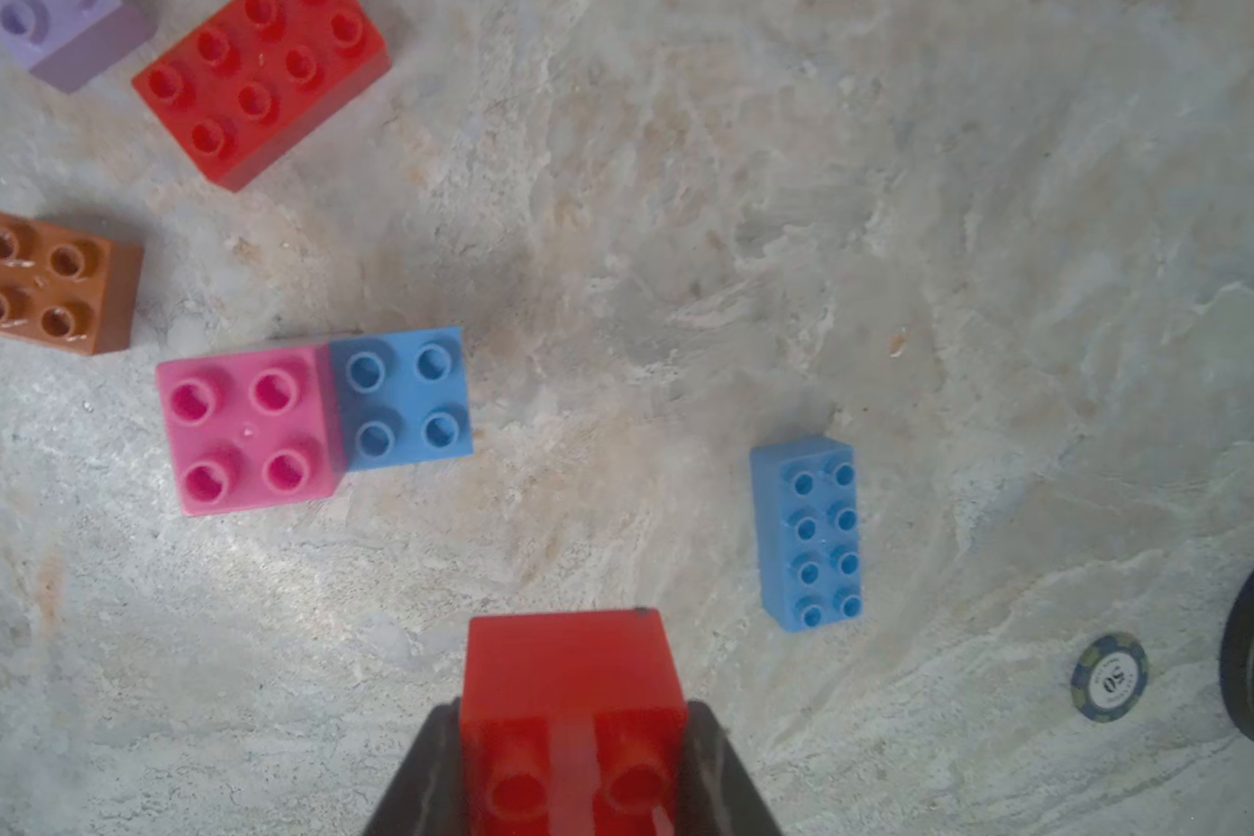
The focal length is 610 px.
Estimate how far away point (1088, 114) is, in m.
0.245
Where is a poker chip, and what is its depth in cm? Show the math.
Location: (1110, 675)
Edge pixels: (1089, 719), (1130, 636)
Size in pixels = √((1130 - 1089)² + (719 - 636)²) = 93 px
Actual size ≈ 4.1 cm
Distance = focal length · actual size / size in pixels = 610 · 4.1 / 93 = 26.9 cm
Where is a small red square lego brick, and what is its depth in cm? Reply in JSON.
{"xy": [570, 673], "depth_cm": 8.7}
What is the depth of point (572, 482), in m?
0.227
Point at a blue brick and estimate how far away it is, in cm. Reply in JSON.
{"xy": [405, 401], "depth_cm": 15.6}
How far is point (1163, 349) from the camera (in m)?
0.268
